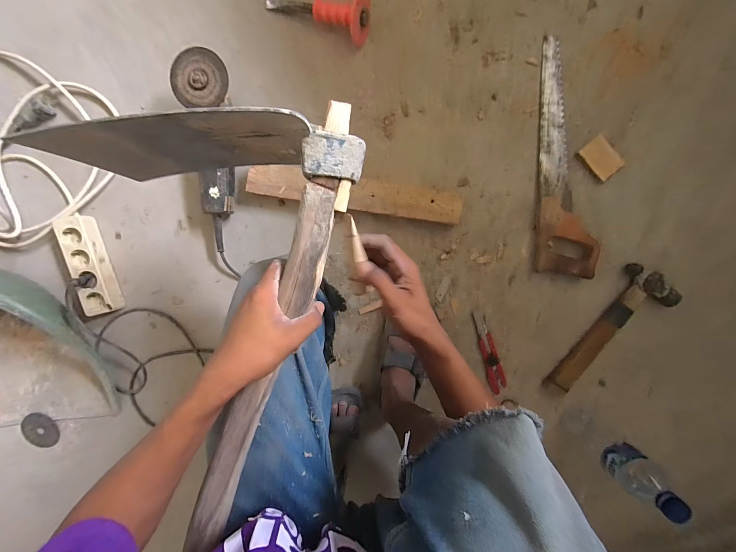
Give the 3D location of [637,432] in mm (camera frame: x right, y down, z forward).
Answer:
(564, 329, 650)

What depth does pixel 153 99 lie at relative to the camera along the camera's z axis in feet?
2.075

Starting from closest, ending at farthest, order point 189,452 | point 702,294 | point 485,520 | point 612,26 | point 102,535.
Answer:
point 485,520, point 102,535, point 189,452, point 612,26, point 702,294

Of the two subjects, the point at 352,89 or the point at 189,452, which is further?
the point at 352,89

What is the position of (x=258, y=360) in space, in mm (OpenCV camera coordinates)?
(-103, 80, 292)

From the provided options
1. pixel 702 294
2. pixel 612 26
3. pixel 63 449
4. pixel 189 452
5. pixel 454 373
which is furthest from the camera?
pixel 702 294

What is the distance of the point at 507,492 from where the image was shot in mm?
187

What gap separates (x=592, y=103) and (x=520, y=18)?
205mm

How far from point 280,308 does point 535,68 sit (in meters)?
0.638

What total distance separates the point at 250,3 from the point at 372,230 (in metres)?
0.487

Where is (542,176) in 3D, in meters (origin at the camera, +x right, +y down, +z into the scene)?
(0.330, -0.188, 0.588)

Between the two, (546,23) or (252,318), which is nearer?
(252,318)

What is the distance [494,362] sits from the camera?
64.3cm

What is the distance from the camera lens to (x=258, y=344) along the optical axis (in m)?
0.294

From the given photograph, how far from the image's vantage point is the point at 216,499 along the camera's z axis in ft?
1.109

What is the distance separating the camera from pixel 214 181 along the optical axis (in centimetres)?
57.2

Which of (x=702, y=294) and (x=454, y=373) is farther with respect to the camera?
(x=702, y=294)

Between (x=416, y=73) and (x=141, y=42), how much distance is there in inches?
20.94

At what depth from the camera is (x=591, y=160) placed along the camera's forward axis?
58.0cm

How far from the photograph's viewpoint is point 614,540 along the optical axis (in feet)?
2.180

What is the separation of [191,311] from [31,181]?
42.9cm

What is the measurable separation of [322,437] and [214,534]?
147 mm

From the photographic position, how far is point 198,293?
65.9cm
